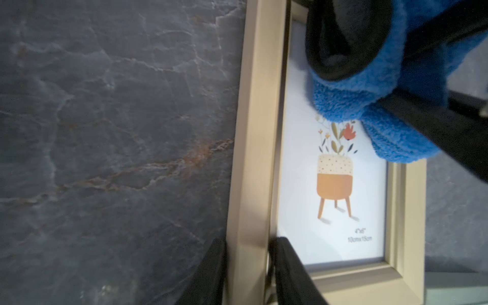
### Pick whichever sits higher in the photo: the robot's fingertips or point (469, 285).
the robot's fingertips

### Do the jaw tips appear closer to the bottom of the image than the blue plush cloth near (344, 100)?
yes

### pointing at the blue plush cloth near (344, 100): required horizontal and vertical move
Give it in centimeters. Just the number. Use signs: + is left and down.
(-5.2, -7.0)

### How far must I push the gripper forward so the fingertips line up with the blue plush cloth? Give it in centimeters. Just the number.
2.9

